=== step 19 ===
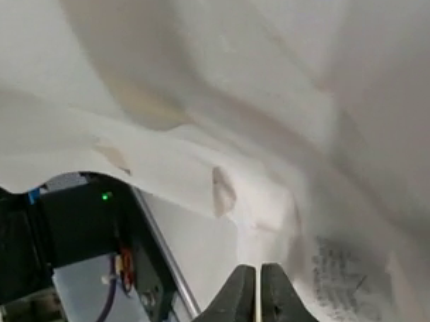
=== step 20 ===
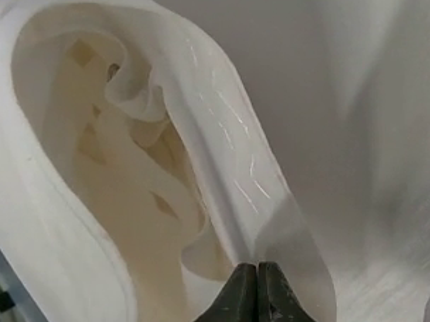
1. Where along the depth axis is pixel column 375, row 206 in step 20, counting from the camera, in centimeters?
Approximately 14.3 centimeters
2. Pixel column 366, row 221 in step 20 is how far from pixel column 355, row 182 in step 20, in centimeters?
Approximately 1.1 centimeters
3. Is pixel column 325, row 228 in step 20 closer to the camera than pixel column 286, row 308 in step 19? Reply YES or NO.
NO
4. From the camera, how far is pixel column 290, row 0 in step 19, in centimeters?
Approximately 20.8 centimeters
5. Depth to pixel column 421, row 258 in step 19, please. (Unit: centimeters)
Approximately 16.1 centimeters
